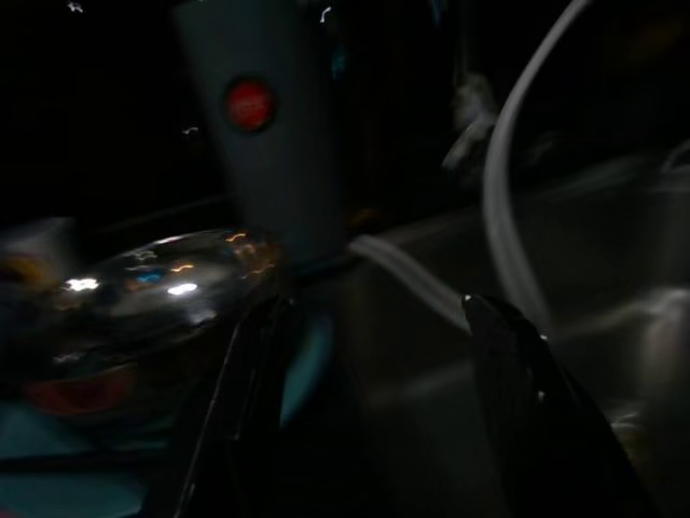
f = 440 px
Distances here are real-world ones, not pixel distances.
Between the spot at (96, 441) and the spot at (300, 164), the distance is 269 mm.
The range from the camera to the spot at (210, 99) is 397 mm.
Between the spot at (252, 90) and the spot at (96, 441), the one closer to the camera is the spot at (96, 441).
Relative to the camera, the spot at (300, 164) is deeper than the spot at (500, 364) by 324 mm.
The estimated depth of the spot at (268, 59) from the camera is 375 mm.
Between the spot at (500, 364) and the spot at (268, 59), the distance is 359 mm.
